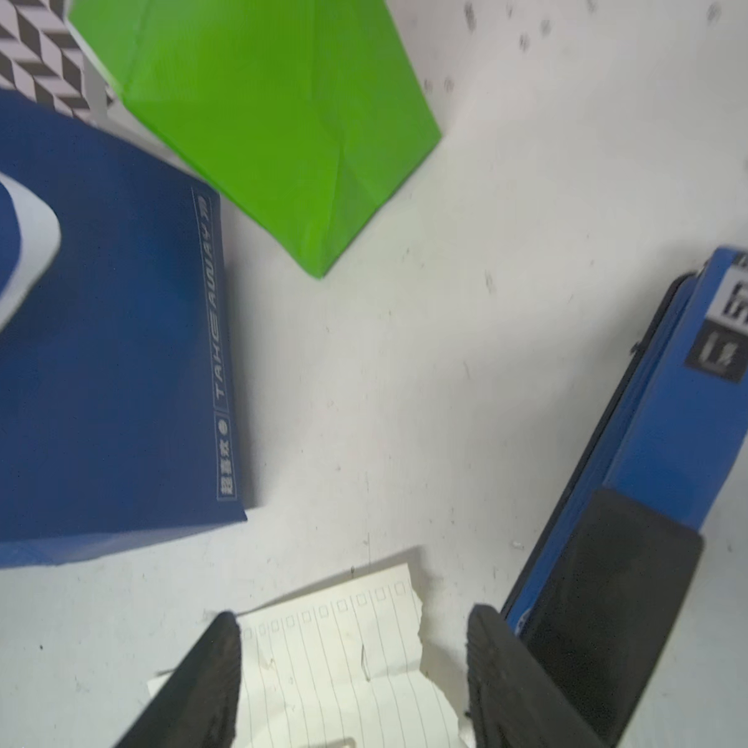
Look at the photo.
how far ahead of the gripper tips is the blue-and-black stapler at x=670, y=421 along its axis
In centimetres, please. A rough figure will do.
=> 4
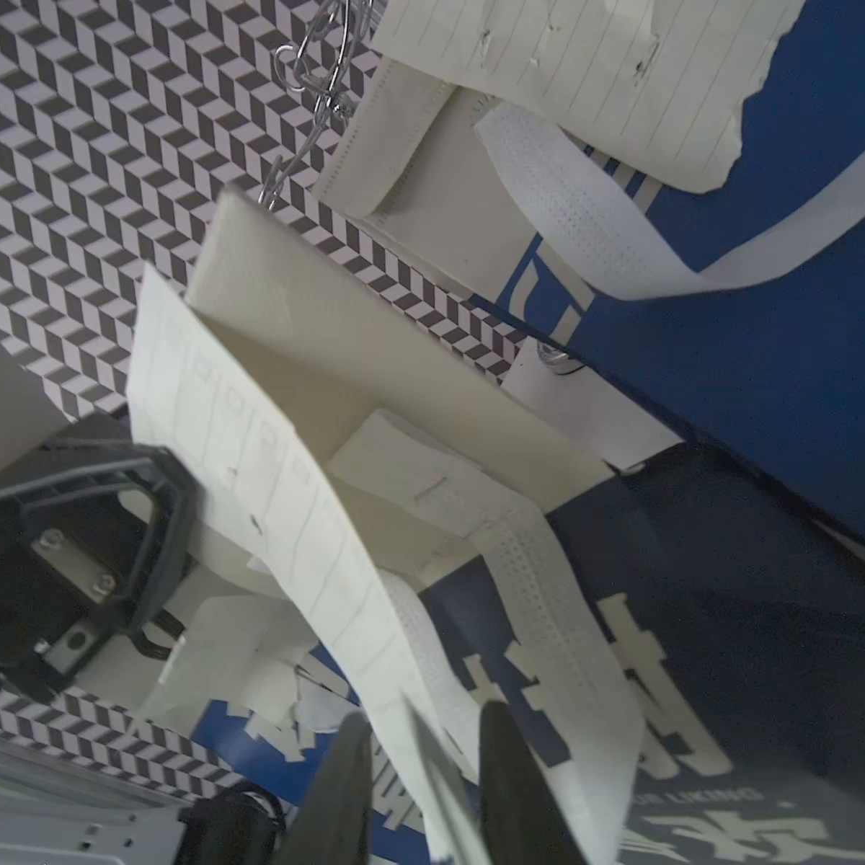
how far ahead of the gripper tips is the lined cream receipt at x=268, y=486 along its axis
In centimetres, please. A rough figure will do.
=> 4
